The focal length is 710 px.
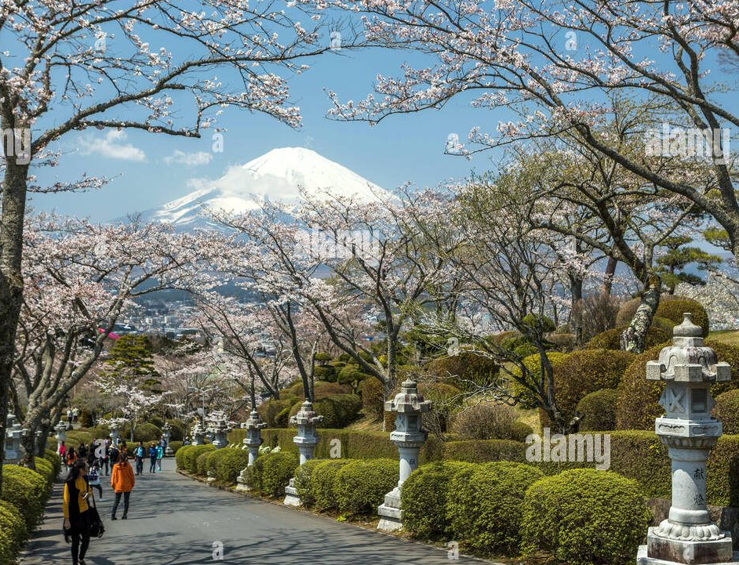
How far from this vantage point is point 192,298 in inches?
1426

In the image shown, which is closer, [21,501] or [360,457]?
[21,501]

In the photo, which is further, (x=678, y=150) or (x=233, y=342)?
(x=233, y=342)

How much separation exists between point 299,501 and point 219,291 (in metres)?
20.2

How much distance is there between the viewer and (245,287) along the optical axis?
3143cm

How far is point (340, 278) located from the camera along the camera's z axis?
32.5 m

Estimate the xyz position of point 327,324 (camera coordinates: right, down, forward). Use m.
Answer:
(-1.54, 1.55, 25.68)

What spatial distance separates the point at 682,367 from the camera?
8432 millimetres

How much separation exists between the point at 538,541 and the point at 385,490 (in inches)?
227

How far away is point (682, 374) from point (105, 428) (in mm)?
52487

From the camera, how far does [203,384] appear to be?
56.8 meters

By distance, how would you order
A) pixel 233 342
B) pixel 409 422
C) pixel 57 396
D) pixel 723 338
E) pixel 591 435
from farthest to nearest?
pixel 233 342
pixel 723 338
pixel 57 396
pixel 409 422
pixel 591 435

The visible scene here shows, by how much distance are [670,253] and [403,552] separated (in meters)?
29.5

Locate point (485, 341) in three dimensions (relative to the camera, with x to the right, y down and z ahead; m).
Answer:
(2.35, 1.19, 14.43)

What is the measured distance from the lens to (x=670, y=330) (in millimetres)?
22260

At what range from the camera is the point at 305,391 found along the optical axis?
2933 cm

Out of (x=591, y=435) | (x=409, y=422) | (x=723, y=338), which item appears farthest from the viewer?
(x=723, y=338)

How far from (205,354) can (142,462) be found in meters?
8.94

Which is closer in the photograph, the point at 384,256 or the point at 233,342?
the point at 384,256

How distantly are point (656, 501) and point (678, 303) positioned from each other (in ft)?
52.9

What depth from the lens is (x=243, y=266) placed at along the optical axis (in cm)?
2992

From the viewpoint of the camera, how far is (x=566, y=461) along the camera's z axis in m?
12.6

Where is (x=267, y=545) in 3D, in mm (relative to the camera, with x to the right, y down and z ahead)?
(-1887, 4846, 12897)
